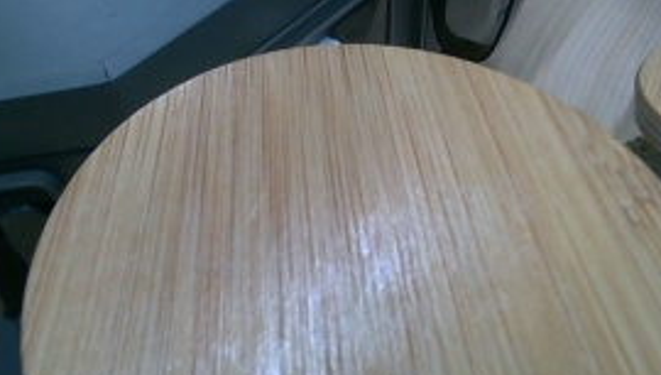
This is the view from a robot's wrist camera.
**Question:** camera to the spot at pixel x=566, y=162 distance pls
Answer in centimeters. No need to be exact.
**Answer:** 8 centimetres

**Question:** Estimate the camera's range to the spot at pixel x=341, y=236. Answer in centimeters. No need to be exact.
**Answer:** 7 centimetres

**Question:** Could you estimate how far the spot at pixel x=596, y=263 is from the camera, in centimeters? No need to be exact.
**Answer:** 7 centimetres

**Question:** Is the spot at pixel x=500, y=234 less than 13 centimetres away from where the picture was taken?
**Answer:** yes

